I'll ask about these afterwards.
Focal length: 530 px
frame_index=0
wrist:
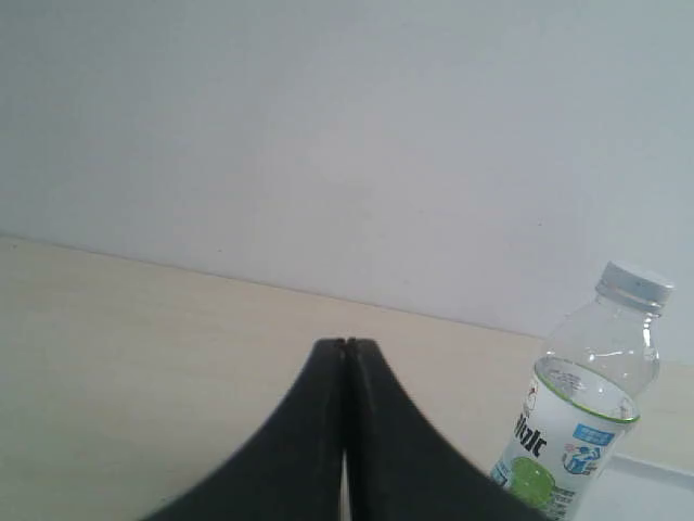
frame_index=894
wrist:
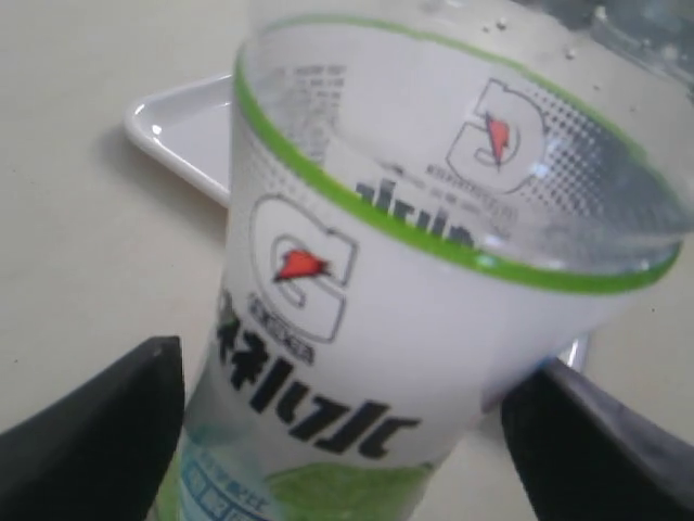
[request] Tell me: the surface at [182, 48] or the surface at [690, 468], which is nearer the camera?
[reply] surface at [690, 468]
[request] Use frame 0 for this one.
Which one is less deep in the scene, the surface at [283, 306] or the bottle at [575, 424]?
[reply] bottle at [575, 424]
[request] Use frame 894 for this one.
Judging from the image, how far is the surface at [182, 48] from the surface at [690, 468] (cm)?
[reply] 38
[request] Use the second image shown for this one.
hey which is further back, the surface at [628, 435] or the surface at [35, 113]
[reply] surface at [35, 113]
